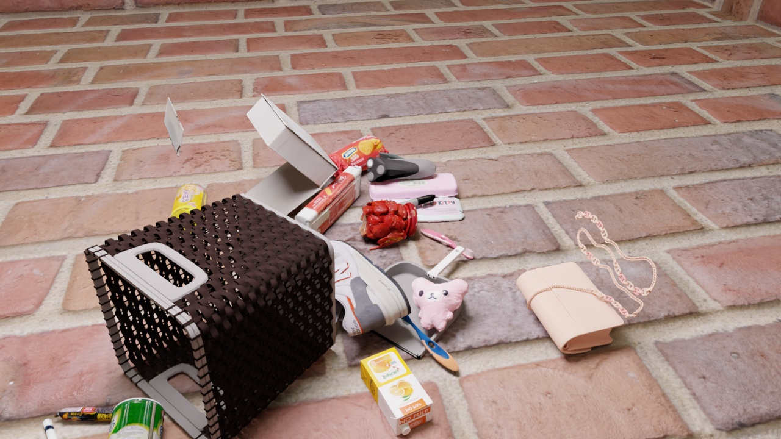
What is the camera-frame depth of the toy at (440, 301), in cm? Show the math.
Edges: (412, 288), (467, 288)
Physical span across the view ≈ 9.3 cm
Span in pixels = 467 - 412 = 55 px
Focal length ≈ 560 px
Distance = focal length × physical span / span in pixels = 560 × 9.3 / 55 = 94.7 cm
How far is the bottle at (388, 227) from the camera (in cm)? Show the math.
Edges: (360, 228), (416, 228)
Physical span across the view ≈ 11.4 cm
Span in pixels = 416 - 360 = 56 px
Distance = focal length × physical span / span in pixels = 560 × 11.4 / 56 = 114.0 cm
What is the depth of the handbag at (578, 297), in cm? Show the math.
Edges: (647, 257), (560, 351)
Physical span across the view ≈ 21.1 cm
Span in pixels = √((647 - 560)² + (351 - 257)²) = 128 px
Distance = focal length × physical span / span in pixels = 560 × 21.1 / 128 = 92.3 cm
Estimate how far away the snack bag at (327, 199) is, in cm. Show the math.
Edges: (300, 222), (360, 166)
Physical span across the view ≈ 17.4 cm
Span in pixels = √((360 - 300)² + (222 - 166)²) = 82 px
Distance = focal length × physical span / span in pixels = 560 × 17.4 / 82 = 118.8 cm
